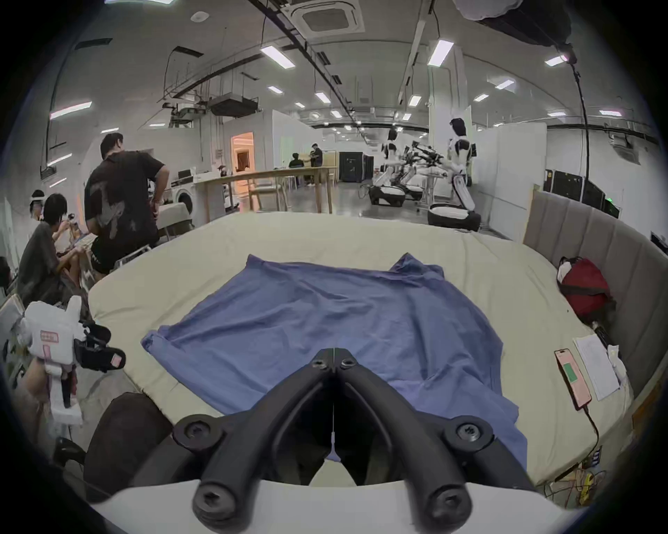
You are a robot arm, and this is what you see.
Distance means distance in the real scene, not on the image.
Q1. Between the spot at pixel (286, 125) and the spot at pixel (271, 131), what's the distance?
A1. Around 36.3 in

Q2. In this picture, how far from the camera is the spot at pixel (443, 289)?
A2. Around 16.8 in

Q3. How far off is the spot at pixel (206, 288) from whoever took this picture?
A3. Around 18.3 in

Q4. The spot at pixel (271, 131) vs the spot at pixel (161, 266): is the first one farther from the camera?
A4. Yes

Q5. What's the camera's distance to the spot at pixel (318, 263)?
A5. Around 23.3 in

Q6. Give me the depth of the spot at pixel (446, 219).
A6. Around 83.8 in

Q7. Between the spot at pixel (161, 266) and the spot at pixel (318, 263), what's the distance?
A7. Around 24.8 in

